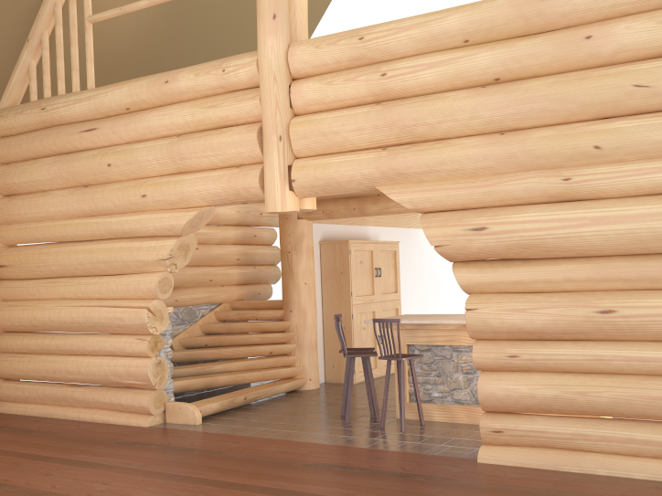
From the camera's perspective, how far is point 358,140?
869 cm

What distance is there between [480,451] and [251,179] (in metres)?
3.96

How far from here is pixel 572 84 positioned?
7.45m

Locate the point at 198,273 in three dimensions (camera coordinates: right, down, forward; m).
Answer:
(-2.12, 0.41, 12.95)

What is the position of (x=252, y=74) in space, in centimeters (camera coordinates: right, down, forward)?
(-90, -200, 944)

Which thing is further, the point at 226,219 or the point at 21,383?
the point at 226,219

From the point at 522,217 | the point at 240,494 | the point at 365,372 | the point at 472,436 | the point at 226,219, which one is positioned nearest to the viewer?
the point at 240,494

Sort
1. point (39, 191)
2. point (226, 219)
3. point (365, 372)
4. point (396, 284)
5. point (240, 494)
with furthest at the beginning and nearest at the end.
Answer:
point (396, 284) → point (226, 219) → point (39, 191) → point (365, 372) → point (240, 494)

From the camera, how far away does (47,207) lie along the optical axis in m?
11.3

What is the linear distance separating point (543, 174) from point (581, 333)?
59.5 inches

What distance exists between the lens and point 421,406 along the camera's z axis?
9.72 metres

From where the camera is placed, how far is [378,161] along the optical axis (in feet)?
27.9

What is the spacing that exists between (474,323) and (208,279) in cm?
625

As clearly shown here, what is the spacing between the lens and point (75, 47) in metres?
11.3

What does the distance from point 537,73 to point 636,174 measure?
1.38 metres

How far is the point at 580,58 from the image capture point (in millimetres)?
7525

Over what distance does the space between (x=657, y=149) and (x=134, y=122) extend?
635cm

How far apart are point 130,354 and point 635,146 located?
6.62m

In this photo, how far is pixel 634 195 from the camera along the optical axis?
728 cm

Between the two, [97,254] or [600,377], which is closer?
[600,377]

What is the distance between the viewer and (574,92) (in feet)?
24.4

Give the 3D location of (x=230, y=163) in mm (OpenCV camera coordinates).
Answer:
(-1194, -1000, 9688)
